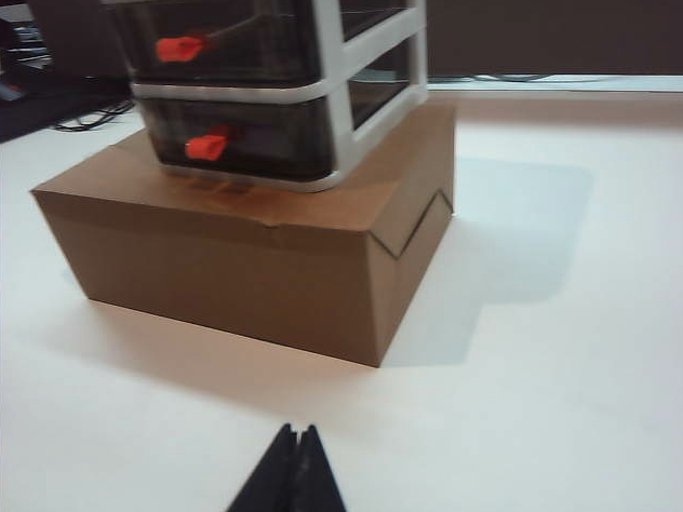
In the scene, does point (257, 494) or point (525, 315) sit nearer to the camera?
point (257, 494)

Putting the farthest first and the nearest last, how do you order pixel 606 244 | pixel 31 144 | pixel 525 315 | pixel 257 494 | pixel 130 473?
pixel 31 144 → pixel 606 244 → pixel 525 315 → pixel 130 473 → pixel 257 494

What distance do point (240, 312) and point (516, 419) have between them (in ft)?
0.54

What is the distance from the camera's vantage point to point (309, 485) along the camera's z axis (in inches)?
3.27

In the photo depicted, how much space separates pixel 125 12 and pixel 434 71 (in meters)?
0.47

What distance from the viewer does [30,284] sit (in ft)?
1.29

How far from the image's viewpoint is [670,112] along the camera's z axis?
50.8cm

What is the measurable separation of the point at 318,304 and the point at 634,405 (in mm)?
164

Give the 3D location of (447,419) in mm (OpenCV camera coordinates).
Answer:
(53, 81, 244)

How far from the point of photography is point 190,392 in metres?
0.28

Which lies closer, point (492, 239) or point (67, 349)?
point (67, 349)

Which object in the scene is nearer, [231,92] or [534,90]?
[231,92]

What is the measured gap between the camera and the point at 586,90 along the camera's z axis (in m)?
0.59

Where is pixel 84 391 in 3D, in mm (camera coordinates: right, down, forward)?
(-150, 79, 291)

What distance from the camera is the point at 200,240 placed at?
276 mm

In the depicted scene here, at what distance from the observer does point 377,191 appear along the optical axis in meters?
0.26

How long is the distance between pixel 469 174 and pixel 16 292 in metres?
0.39

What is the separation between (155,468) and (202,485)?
1.12 inches

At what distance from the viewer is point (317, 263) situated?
25.0 centimetres

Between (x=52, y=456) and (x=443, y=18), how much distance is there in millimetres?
597

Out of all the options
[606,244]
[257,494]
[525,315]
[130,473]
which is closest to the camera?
[257,494]

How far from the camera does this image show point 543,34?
0.57 m

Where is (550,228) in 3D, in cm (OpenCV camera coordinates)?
(15.6, -2.1, 36.6)
